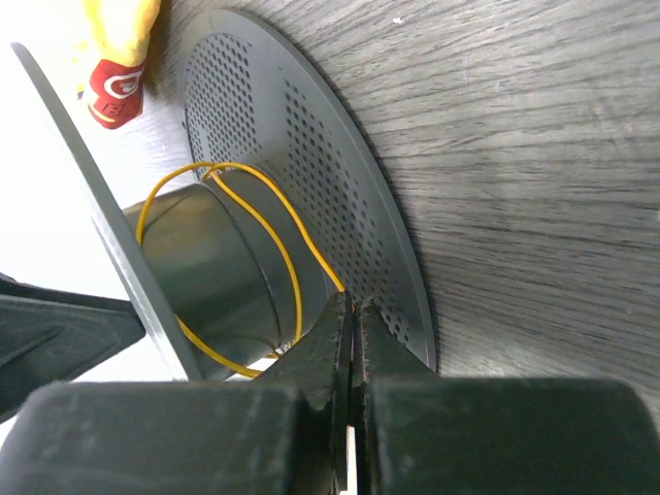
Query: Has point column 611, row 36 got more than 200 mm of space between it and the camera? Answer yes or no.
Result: no
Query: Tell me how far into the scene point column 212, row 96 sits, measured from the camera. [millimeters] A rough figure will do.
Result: 203 mm
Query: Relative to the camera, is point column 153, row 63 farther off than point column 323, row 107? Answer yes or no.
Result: yes
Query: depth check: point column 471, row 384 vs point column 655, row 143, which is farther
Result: point column 655, row 143
